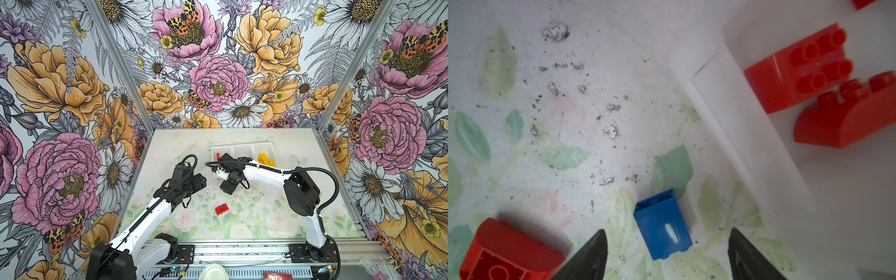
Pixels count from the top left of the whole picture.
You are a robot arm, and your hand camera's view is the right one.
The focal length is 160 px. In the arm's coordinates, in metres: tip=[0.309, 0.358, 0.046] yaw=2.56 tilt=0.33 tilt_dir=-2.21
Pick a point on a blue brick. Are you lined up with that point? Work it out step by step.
Blue brick: pixel (663, 223)
Where the gripper would land: (668, 213)
Gap right in the image ≈ -0.004 m
Gap up in the image ≈ -0.007 m
Image right, in the arm's axes = (cos(yaw), sin(yaw)) = (cos(2.56), sin(2.56)) = (-0.836, 0.549)
Image up, in the arm's axes = (-sin(yaw), cos(yaw)) = (-0.549, -0.836)
Move = gap right · image right + gap up · image up = -0.004 · (-0.836, 0.549) + (-0.007) · (-0.549, -0.836) = (0.007, 0.004) m
Target = tip + move = (0.309, 0.358) + (0.007, 0.004) = (0.316, 0.362) m
Distance to move = √(0.007² + 0.004²) = 0.008 m
Lined up (within 0.02 m)? 0.008 < 0.02, so yes
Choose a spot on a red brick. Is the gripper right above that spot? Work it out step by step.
Red brick: pixel (509, 252)
Where the gripper would land: (668, 213)
Gap right in the image ≈ -0.116 m
Gap up in the image ≈ -0.024 m
Image right, in the arm's axes = (cos(yaw), sin(yaw)) = (cos(2.56), sin(2.56)) = (-0.836, 0.549)
Image up, in the arm's axes = (-sin(yaw), cos(yaw)) = (-0.549, -0.836)
Move = gap right · image right + gap up · image up = -0.116 · (-0.836, 0.549) + (-0.024) · (-0.549, -0.836) = (0.110, -0.044) m
Target = tip + move = (0.309, 0.358) + (0.110, -0.044) = (0.419, 0.314) m
Distance to move = √(0.110² + (-0.044)²) = 0.118 m
Lined up (within 0.02 m)? 0.118 ≥ 0.02, so no
